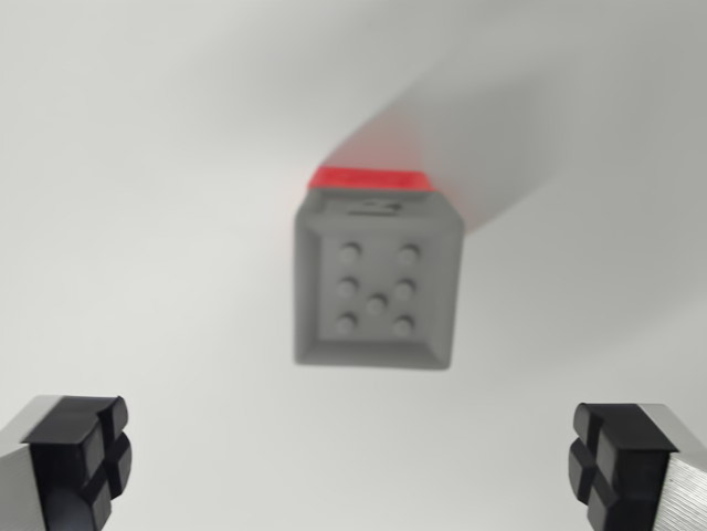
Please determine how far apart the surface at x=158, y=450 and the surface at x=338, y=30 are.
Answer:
0.252 m
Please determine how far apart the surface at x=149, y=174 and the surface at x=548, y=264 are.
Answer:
0.210 m
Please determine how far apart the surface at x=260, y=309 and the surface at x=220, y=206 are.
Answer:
0.059 m
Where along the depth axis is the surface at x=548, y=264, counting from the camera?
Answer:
0.295 m
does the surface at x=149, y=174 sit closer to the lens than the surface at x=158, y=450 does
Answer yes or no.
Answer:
yes
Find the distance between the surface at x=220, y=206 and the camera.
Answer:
0.286 m
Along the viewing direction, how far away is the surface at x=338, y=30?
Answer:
0.262 m
